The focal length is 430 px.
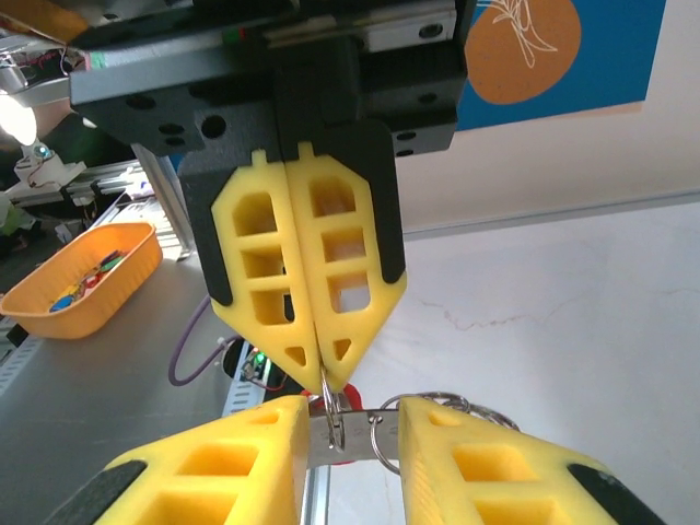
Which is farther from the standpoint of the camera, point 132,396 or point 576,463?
point 132,396

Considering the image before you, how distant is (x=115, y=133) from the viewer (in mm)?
116

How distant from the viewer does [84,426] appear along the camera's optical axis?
50.8cm

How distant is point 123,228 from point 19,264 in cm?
259.9

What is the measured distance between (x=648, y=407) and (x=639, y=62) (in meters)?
0.50

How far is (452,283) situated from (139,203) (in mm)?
772

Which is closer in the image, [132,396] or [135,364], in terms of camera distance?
[132,396]

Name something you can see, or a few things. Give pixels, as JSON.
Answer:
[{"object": "red key", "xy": [356, 395]}]

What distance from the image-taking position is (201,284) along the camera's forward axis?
2.298 ft

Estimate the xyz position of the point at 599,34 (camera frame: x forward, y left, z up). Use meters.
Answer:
(0.599, -0.355, 0.321)

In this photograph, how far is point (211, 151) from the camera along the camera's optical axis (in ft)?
0.34

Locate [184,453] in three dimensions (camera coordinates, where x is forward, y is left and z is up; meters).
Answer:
(0.067, 0.026, -0.030)

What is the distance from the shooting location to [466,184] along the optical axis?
74.6 centimetres

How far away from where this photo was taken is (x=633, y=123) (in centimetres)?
67.4

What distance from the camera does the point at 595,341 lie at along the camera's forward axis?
0.47 m

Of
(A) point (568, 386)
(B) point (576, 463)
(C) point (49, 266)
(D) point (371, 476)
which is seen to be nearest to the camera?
(B) point (576, 463)

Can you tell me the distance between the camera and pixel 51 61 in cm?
74.5

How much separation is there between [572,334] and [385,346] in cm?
21.5
